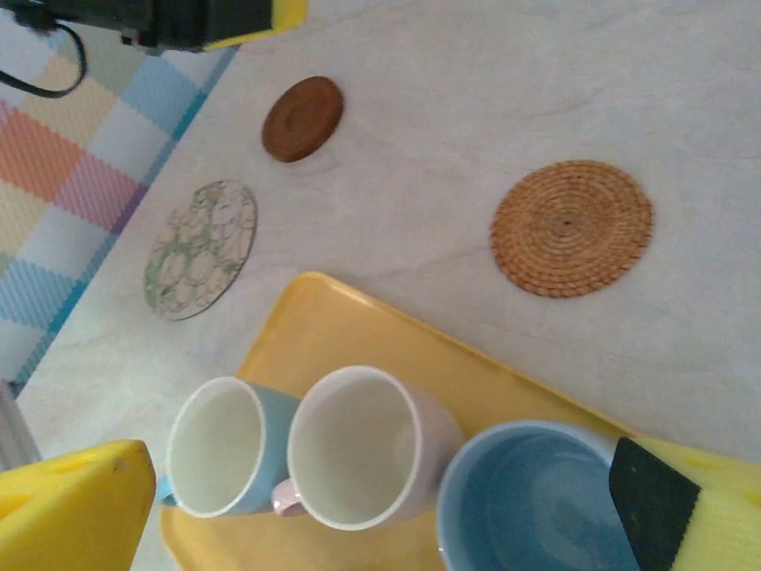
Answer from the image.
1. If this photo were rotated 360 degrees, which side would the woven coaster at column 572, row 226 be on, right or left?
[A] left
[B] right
B
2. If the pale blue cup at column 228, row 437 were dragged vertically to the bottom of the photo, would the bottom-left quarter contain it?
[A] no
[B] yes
B
